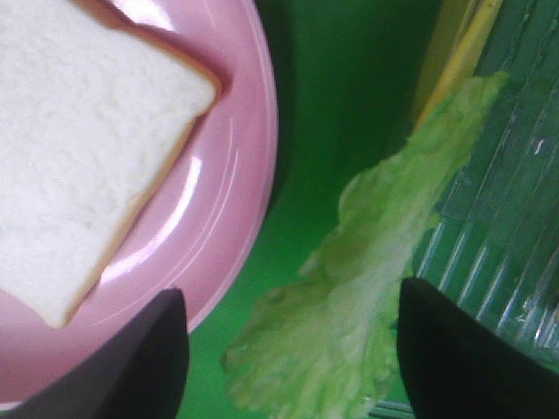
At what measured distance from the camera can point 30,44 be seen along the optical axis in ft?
0.496

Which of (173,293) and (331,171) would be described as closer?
(173,293)

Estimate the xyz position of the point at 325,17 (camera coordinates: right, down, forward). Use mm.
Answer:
(17, -68, 177)

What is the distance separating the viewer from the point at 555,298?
22.1 centimetres

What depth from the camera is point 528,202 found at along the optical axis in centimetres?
20.6

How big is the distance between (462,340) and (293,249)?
12.1 cm

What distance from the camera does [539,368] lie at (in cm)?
8.1

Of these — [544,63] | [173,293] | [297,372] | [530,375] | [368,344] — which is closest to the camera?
[530,375]

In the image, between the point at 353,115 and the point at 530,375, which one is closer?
the point at 530,375

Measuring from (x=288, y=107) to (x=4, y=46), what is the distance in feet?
0.306

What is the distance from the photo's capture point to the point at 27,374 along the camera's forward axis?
0.638ft

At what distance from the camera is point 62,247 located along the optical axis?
0.576 feet

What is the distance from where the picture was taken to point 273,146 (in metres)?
0.163

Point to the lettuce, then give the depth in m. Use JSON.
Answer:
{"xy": [366, 298], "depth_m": 0.148}

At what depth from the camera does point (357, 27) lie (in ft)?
0.587

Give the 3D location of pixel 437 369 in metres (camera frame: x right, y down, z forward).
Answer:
(0.030, 0.030, 0.096)

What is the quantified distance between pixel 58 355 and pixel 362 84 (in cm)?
15.4

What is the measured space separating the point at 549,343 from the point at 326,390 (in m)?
0.130
